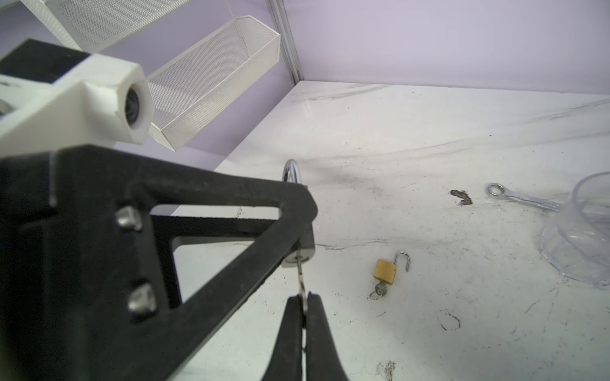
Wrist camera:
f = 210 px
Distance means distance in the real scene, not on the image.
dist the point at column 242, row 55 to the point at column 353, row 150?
374 mm
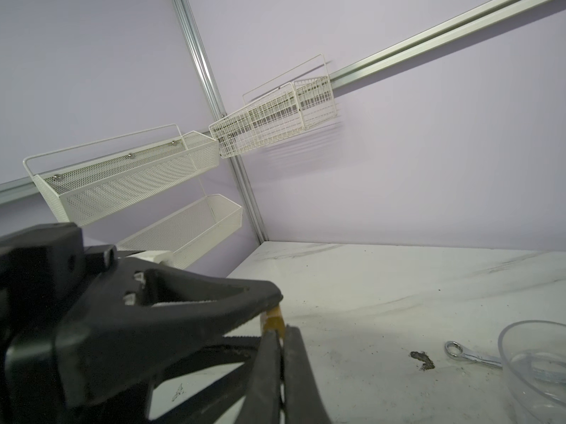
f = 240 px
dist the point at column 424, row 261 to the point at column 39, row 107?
814 mm
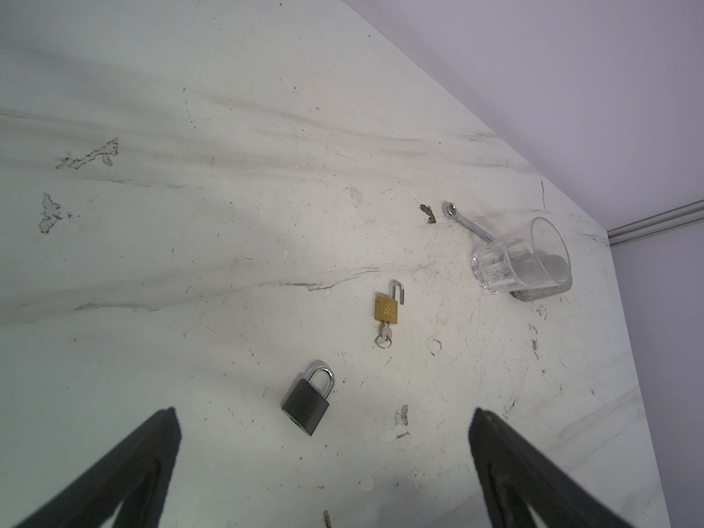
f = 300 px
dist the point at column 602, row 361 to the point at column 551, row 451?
250 mm
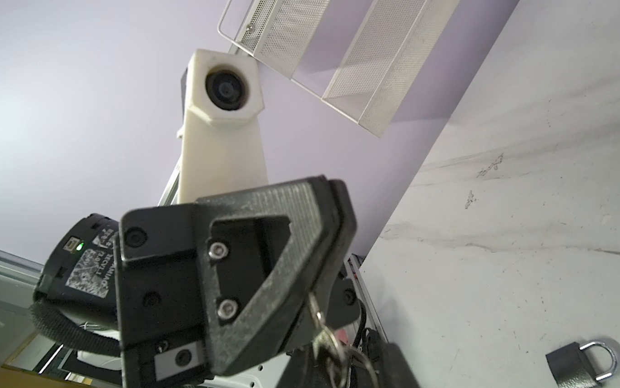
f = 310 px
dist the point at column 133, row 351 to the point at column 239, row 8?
521 mm
